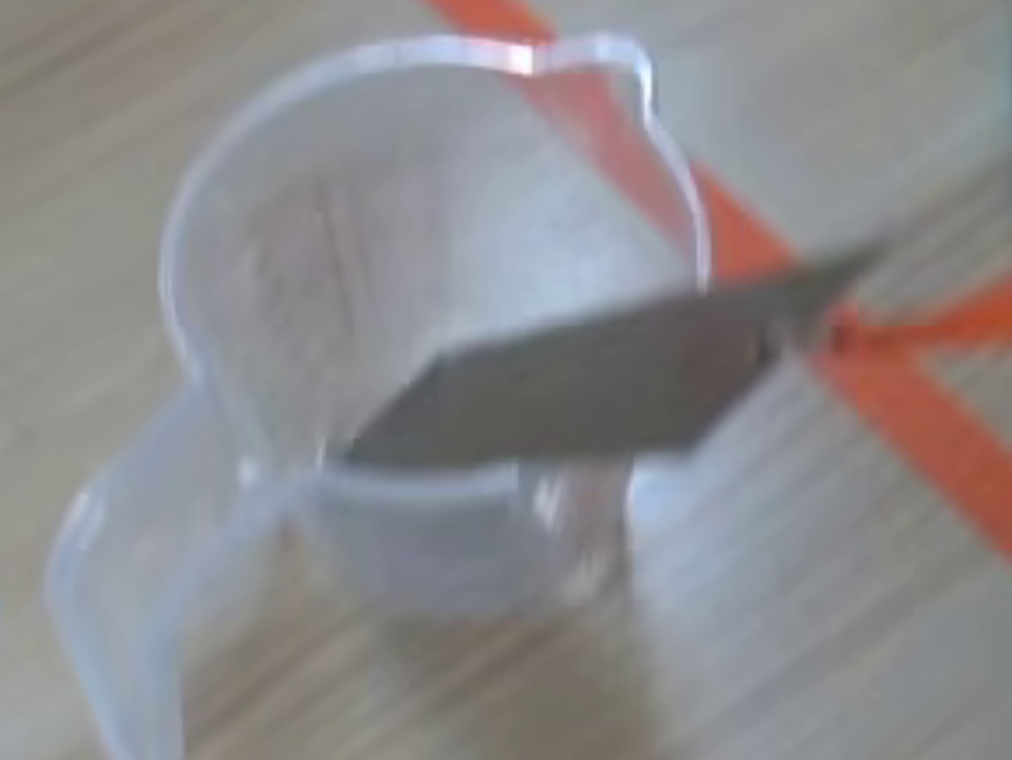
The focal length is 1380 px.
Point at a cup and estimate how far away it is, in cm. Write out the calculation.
Location: (414, 197)
Endpoints: (235, 120), (478, 613)
Size in pixels = sqrt((478 - 235)^2 + (613 - 120)^2) = 550 px
True size: about 11.4 cm
Distance from the camera = focal length * true size / size in pixels = 1380 * 11.4 / 550 = 28.6 cm
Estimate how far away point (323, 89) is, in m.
0.252
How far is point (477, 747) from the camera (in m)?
0.282
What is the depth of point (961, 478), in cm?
30.2
